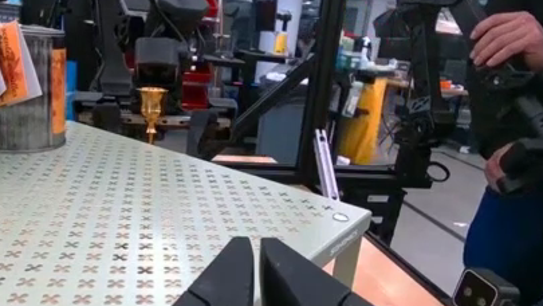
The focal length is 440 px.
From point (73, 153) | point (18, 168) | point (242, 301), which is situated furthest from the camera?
point (73, 153)

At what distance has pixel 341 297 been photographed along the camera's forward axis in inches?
2.86

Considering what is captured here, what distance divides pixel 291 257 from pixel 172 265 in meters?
0.108

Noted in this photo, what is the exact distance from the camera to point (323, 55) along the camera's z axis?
0.796 m

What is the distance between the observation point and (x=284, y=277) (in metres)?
0.081

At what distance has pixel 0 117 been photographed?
300 millimetres

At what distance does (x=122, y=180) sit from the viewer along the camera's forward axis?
28.3 cm

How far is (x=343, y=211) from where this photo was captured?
11.17 inches

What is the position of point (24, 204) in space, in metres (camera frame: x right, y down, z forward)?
(-0.136, 0.028, 0.223)

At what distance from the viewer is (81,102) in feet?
1.499

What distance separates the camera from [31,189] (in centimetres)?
24.5

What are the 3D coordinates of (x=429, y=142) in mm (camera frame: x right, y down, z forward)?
(305, -17, 896)

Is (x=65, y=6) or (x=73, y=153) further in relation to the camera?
(x=65, y=6)

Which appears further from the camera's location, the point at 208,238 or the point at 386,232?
the point at 386,232

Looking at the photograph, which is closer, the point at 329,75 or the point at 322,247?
the point at 322,247

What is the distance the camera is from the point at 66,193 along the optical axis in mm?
246

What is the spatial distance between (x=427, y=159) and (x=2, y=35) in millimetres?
833

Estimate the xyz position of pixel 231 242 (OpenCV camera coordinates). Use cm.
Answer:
(-1.0, 2.1, 10.0)

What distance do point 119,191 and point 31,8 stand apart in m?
5.659

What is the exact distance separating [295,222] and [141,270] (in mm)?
105

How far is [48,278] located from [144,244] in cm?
4.9

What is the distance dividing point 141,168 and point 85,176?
0.143ft

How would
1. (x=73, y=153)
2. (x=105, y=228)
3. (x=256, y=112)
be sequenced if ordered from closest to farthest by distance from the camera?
(x=105, y=228) < (x=73, y=153) < (x=256, y=112)
